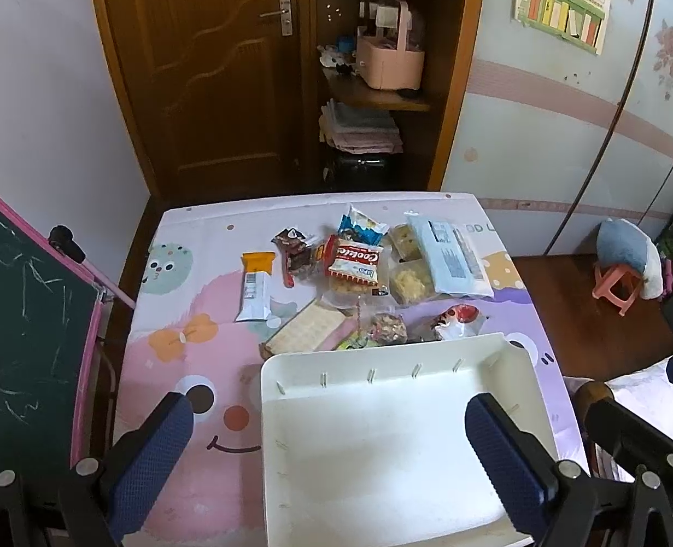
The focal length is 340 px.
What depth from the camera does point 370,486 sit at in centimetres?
33.3

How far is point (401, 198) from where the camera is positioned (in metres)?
0.666

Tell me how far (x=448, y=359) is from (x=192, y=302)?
1.263ft

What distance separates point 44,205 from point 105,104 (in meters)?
0.622

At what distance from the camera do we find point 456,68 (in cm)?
76.3

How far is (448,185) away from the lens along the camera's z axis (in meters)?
1.121

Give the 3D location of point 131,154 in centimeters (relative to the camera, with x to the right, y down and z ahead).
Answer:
(-99.5, -60.9, 136.0)

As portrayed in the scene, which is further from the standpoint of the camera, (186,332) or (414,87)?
(414,87)

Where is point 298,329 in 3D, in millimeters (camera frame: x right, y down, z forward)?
(-52, 77, 455)

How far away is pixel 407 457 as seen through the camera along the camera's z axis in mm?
355

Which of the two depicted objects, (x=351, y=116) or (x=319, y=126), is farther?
(x=319, y=126)

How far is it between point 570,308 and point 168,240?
1.667 m

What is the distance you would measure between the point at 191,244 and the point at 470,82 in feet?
2.825

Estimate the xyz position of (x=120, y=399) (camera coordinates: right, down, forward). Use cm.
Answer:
(-30.9, 17.4, 38.2)

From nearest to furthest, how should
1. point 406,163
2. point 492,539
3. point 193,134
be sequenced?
point 492,539 → point 406,163 → point 193,134

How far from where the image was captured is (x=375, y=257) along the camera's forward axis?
1.572ft

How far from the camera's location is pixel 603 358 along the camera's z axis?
1.180 m

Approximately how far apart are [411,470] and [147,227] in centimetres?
163.6

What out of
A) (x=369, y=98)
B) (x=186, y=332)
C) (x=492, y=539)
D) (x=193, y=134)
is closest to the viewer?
(x=492, y=539)

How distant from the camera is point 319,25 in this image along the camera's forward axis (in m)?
1.124

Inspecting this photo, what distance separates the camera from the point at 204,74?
121.9cm

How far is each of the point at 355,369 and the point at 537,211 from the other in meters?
1.287

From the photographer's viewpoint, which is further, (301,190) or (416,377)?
(301,190)
